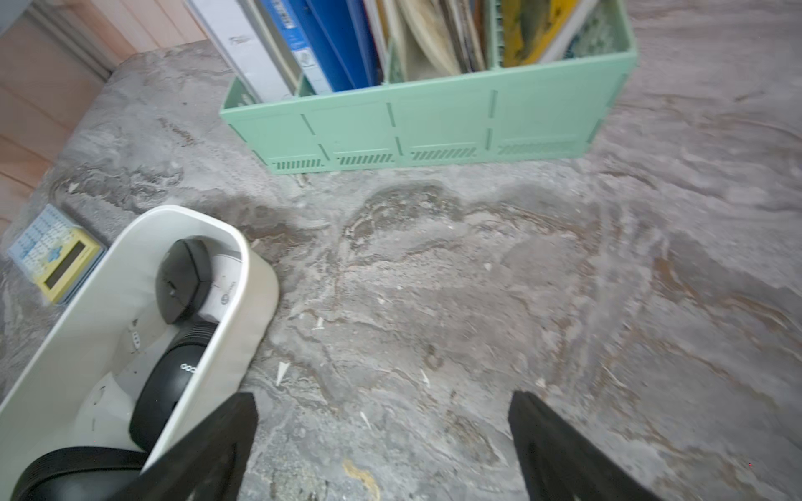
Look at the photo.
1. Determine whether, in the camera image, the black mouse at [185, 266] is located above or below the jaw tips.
In the camera image, the black mouse at [185, 266] is above the jaw tips.
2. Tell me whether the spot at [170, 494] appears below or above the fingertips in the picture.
The spot at [170, 494] appears below the fingertips in the picture.
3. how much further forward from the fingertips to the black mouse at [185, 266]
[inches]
Measured along the approach axis, the fingertips are short of the black mouse at [185, 266] by 6.2 in.
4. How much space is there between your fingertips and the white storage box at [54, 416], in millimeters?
Measured at the fingertips, my distance to the white storage box at [54, 416] is 360 mm.
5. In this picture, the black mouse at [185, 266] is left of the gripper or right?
In the photo, the black mouse at [185, 266] is found to the left of the gripper.
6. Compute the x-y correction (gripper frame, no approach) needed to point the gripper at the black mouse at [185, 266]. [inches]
The sideways and vertical offset from the gripper's axis to the black mouse at [185, 266] is 7.2 in left and 1.7 in down.
